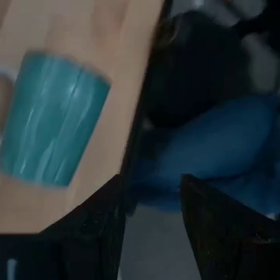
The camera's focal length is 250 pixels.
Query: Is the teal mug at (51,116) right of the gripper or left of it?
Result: Left.
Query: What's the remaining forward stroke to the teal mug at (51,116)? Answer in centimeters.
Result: 13.2 centimetres.
